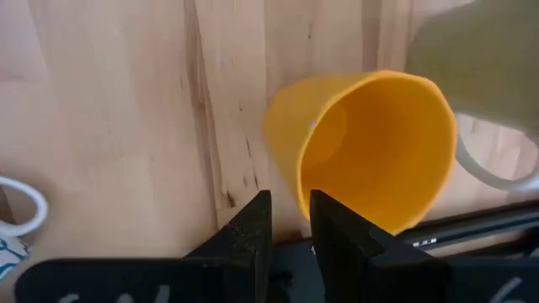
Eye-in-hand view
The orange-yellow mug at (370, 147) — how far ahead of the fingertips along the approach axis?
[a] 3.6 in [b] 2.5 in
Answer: [a]
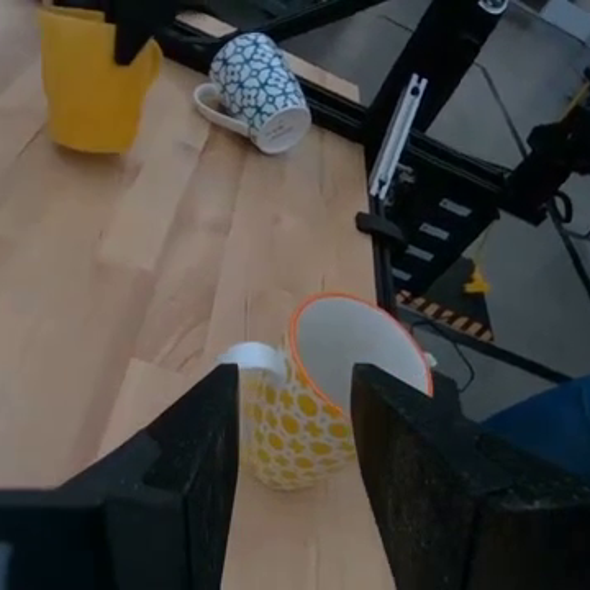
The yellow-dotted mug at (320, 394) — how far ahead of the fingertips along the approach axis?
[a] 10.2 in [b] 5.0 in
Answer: [b]
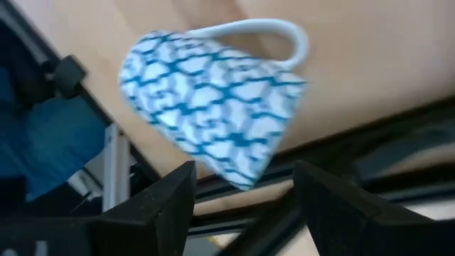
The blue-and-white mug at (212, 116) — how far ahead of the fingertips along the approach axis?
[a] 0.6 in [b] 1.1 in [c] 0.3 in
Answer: [b]
